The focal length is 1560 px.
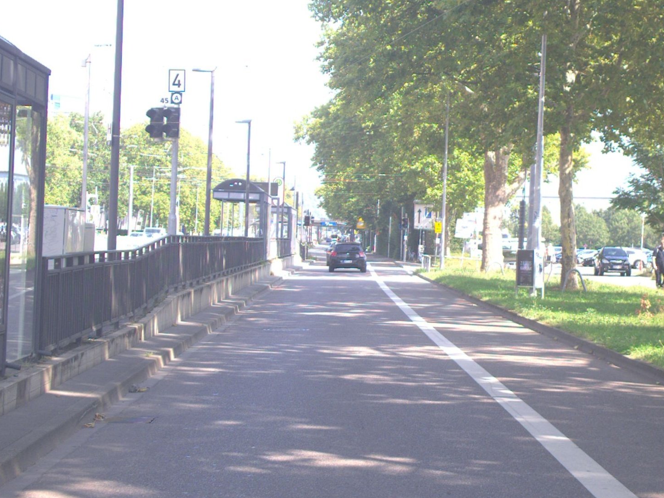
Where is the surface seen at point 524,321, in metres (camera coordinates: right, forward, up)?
(3.45, 27.99, -1.29)

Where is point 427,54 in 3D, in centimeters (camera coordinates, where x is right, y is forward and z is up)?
(270, 4403, 547)

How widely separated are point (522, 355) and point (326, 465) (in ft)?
33.4

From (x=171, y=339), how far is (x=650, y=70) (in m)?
23.6

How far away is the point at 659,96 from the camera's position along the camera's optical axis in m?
39.8

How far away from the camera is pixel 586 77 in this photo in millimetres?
44410

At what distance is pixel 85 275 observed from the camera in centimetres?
1550

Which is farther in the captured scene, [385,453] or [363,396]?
[363,396]

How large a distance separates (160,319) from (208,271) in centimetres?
892

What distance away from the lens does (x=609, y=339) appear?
69.4 feet

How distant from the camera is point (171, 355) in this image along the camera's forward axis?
17.8 meters

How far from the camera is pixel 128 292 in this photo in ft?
61.1

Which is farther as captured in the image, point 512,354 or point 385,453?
point 512,354

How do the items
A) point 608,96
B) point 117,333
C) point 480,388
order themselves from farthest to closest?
point 608,96
point 117,333
point 480,388

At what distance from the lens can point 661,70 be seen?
132ft

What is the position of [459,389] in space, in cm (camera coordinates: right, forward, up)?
(123, 1516, -136)

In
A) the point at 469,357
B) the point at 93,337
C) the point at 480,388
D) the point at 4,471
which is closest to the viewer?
the point at 4,471

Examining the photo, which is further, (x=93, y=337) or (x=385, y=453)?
(x=93, y=337)

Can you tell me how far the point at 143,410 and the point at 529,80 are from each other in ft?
92.6

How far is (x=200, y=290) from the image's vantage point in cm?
2650

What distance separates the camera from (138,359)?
16778mm

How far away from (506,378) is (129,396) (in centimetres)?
422

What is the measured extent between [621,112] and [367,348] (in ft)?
91.5
